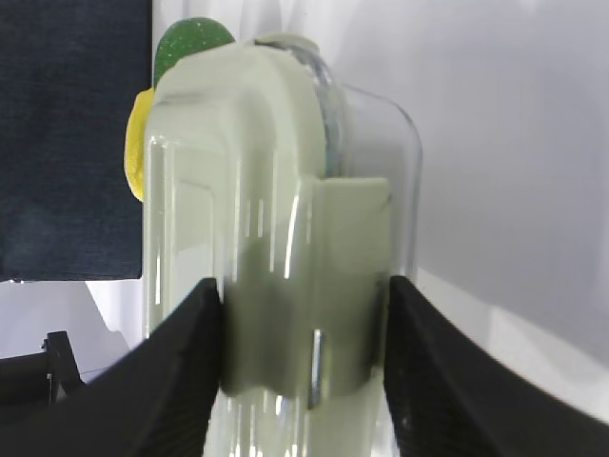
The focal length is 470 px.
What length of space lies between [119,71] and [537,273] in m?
0.32

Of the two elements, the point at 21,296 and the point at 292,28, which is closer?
the point at 292,28

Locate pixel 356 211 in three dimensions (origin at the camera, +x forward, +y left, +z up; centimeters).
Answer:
(9.8, -1.0, 0.0)

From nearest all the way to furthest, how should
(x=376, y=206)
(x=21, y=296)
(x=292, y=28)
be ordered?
(x=376, y=206)
(x=292, y=28)
(x=21, y=296)

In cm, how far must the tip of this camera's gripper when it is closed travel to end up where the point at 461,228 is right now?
5.2

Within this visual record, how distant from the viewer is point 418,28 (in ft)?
0.47

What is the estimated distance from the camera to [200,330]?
3.60 inches

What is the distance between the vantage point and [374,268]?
103mm

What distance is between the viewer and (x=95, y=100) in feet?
1.10

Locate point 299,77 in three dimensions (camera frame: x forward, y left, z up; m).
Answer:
(0.102, 0.002, 0.029)

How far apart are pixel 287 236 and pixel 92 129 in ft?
0.95

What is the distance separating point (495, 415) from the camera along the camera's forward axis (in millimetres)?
64

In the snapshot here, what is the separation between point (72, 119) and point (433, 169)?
0.28 meters

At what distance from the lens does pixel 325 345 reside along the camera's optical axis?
10.0 centimetres

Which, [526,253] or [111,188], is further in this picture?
[111,188]

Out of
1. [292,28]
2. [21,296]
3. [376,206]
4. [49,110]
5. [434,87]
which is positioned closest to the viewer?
[376,206]

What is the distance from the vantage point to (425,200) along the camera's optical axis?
0.14 meters

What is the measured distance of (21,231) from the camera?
0.33 m

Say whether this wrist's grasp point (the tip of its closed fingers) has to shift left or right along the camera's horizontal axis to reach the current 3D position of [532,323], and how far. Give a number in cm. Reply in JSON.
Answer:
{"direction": "right", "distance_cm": 5.8}

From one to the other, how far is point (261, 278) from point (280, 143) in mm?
29

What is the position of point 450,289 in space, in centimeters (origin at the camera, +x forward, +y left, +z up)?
(13.9, -4.3, -2.3)

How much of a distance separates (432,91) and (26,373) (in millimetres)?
661

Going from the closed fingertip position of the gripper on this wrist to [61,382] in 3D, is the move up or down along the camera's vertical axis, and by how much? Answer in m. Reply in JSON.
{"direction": "down", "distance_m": 0.197}

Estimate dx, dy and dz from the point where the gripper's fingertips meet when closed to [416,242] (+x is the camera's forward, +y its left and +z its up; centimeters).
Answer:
(2.8, -3.6, 1.6)

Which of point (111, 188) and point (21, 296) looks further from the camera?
point (21, 296)

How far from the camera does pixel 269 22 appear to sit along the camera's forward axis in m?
0.21

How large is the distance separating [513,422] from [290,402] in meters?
0.05
